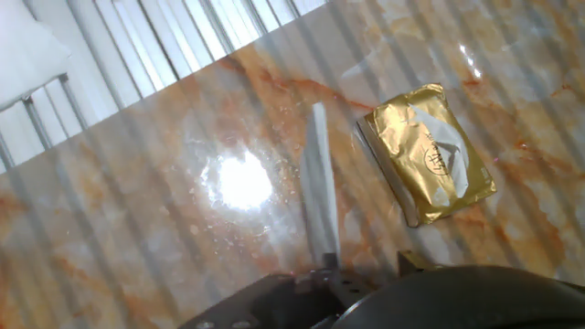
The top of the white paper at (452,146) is 7.7 cm above the tabletop.
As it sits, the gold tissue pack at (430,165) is 7.7 cm tall.
